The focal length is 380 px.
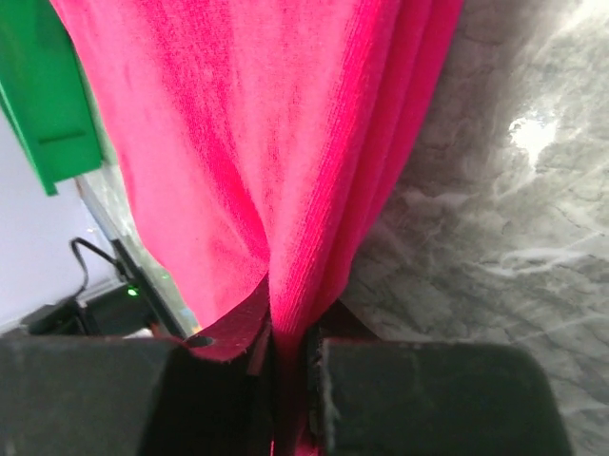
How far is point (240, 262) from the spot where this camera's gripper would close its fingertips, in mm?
34

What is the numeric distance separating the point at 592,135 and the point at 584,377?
0.05 metres

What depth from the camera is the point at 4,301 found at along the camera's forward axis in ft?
2.18

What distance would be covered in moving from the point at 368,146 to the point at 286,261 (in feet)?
0.11

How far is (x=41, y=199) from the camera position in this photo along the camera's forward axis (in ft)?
2.00

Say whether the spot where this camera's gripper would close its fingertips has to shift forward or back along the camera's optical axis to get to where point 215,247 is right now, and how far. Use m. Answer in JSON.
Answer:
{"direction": "forward", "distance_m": 0.031}

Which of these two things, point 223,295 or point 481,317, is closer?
point 481,317

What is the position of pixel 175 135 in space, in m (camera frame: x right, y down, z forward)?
(-0.060, -0.040, 0.162)

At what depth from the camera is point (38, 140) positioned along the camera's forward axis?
34.1 cm

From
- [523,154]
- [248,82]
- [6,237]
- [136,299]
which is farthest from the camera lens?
[6,237]

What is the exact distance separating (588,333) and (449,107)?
5.7cm

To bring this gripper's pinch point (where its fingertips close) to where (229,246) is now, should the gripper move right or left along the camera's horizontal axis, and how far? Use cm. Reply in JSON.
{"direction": "left", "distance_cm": 3.2}

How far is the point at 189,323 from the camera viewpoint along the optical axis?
369 millimetres

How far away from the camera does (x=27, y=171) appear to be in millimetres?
573

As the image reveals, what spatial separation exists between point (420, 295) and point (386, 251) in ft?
0.05

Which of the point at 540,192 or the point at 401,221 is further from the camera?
the point at 401,221

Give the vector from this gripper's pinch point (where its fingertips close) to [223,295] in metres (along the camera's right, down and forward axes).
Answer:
(-0.039, 0.016, 0.037)

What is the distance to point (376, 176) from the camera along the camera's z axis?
0.09 metres

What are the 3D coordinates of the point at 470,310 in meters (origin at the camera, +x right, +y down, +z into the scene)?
(0.042, 0.023, 0.100)

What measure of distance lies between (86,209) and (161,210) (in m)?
0.52

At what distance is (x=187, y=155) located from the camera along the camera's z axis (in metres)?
0.16

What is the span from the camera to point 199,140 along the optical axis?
0.489 ft

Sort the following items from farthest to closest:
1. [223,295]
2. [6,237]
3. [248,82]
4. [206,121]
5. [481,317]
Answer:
1. [6,237]
2. [223,295]
3. [206,121]
4. [248,82]
5. [481,317]

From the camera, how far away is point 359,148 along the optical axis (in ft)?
0.26

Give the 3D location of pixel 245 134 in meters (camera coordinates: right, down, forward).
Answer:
(-0.023, -0.032, 0.131)

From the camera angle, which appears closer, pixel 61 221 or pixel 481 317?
pixel 481 317

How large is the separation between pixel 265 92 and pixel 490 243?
7.7 centimetres
